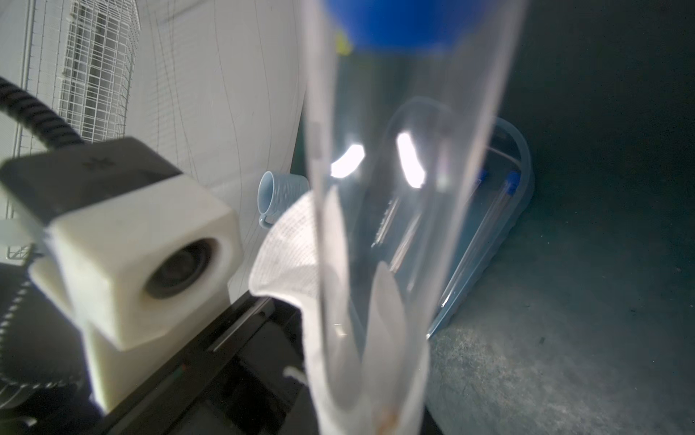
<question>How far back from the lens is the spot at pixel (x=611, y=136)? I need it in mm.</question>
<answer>201 mm</answer>
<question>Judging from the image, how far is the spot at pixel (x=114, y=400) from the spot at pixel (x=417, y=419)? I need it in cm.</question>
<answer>9.8 cm</answer>
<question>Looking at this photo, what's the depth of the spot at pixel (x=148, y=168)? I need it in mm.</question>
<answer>71 mm</answer>
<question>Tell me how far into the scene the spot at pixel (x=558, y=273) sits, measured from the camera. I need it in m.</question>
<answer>0.216 m</answer>
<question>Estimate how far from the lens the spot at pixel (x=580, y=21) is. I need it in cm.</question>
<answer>22.7 cm</answer>
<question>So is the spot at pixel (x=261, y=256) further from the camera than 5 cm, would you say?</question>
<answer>yes</answer>
